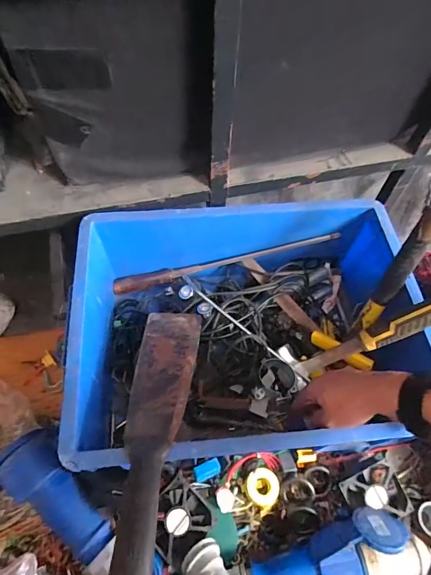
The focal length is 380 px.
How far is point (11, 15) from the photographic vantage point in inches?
15.68

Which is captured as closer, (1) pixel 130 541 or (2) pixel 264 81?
(1) pixel 130 541

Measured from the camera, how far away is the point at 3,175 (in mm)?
600

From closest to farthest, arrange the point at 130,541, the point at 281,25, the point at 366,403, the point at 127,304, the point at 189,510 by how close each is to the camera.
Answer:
1. the point at 130,541
2. the point at 366,403
3. the point at 281,25
4. the point at 189,510
5. the point at 127,304

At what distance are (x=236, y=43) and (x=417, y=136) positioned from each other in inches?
15.21

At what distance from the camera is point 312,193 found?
1031 millimetres

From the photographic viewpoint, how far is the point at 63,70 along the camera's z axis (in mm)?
462

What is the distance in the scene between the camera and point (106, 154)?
579 mm

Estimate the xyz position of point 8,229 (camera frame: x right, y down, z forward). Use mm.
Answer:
(-341, -95, 621)

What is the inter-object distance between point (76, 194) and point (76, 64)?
197mm

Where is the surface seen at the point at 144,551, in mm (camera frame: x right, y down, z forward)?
(-62, 232, 331)

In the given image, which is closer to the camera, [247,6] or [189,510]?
[247,6]

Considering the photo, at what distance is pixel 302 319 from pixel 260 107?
33.1 cm

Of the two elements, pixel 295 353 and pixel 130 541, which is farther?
pixel 295 353

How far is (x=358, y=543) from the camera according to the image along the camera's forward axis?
471 millimetres

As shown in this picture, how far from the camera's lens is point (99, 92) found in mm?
494

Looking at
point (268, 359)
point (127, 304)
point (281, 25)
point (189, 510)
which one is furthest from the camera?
point (127, 304)

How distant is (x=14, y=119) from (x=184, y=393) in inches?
20.37

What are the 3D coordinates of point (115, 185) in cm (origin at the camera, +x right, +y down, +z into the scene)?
(-16.3, -16.6, 61.7)

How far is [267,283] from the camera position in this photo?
650 millimetres

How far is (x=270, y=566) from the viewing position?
19.18 inches

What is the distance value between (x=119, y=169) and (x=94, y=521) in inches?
19.83

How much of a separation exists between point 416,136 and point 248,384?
508 mm
